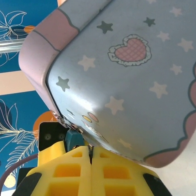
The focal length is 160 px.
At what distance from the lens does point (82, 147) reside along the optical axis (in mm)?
86

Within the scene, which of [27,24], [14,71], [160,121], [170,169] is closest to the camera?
[160,121]

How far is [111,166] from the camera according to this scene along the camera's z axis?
0.071 m

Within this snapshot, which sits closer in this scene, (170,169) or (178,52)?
(178,52)

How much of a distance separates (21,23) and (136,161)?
2.376 ft

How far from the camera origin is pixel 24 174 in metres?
0.169

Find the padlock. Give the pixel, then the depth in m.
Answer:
(74, 138), 0.117 m

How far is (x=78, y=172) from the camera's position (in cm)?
7.2

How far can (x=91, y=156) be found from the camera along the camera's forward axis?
3.06 inches

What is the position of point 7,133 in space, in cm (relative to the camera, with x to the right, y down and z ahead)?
(-40.2, 15.6, 68.2)

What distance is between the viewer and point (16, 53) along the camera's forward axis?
755 millimetres

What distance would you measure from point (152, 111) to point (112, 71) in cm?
2.2

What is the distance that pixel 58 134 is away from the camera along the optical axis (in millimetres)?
211

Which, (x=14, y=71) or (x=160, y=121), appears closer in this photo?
(x=160, y=121)

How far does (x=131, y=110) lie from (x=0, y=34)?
2.614 ft

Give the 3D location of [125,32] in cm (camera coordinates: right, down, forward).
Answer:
(1.2, -2.9, 7.0)

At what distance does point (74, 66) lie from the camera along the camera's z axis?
0.066 meters
